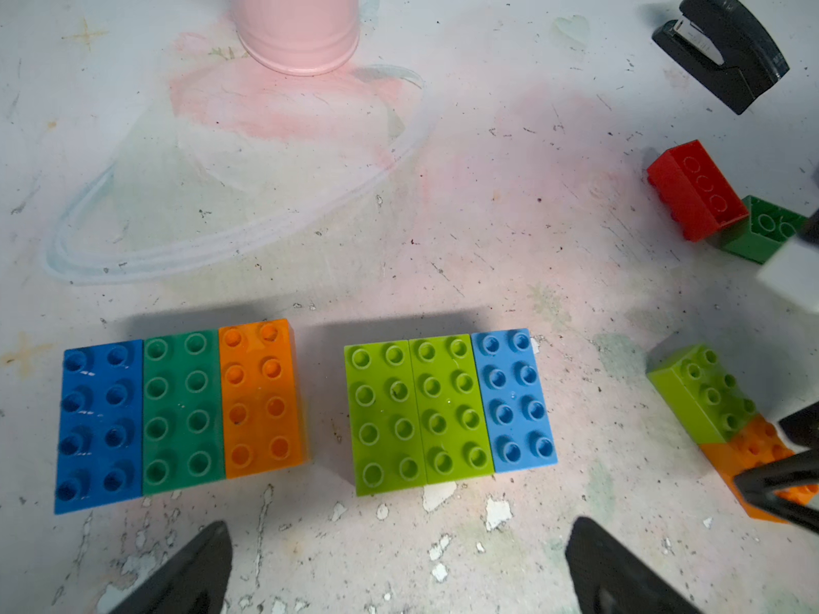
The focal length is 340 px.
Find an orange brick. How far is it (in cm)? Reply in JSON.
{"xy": [266, 444], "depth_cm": 15.0}
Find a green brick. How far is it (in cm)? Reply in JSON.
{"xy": [181, 416], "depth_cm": 14.9}
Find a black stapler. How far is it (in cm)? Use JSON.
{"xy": [720, 43], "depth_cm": 28.1}
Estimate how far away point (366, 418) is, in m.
0.157
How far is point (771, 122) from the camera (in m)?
0.303
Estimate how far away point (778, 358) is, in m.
0.239
